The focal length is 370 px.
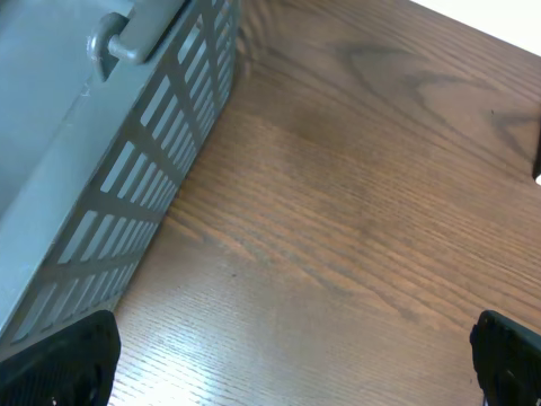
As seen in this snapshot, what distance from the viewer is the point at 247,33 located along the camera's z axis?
0.40 meters

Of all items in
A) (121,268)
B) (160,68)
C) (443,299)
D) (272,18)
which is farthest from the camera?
(272,18)

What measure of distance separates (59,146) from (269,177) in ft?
0.79

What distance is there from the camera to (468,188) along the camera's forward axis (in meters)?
0.40

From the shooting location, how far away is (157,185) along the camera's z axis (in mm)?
276

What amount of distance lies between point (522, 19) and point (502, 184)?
18.5 centimetres

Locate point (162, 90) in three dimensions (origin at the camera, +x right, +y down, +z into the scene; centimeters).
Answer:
(-5.6, -5.9, 19.6)

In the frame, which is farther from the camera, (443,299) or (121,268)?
(443,299)

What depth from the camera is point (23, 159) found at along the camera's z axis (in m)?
0.37

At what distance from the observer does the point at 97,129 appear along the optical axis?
0.532ft

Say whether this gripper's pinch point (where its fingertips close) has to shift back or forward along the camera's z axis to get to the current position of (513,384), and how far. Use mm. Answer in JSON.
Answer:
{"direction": "back", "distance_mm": 23}

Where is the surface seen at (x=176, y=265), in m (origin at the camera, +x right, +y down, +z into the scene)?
(-0.092, 0.062, 0.366)

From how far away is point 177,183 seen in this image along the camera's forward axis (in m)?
0.34

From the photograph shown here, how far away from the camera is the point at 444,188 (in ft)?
1.29

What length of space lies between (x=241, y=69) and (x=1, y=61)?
0.24 metres

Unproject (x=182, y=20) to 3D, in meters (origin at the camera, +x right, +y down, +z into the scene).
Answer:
(-0.043, -0.089, 0.180)

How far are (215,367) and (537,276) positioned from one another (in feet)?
1.18

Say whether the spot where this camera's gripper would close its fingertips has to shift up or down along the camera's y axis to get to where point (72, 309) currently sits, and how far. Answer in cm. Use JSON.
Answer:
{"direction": "down", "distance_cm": 3.0}

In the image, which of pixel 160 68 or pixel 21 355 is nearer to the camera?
pixel 21 355

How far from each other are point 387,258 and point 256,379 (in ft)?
0.59

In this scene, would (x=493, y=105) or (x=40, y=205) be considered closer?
(x=40, y=205)

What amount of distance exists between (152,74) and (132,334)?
27.2cm

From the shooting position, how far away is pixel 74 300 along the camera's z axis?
22.3 centimetres

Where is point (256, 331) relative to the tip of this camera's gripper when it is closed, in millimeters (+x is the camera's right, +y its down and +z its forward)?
(-18, 93, 267)

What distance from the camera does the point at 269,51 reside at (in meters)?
0.40

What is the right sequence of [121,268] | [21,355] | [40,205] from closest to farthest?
[21,355], [40,205], [121,268]

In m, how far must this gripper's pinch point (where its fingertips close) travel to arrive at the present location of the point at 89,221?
0.13
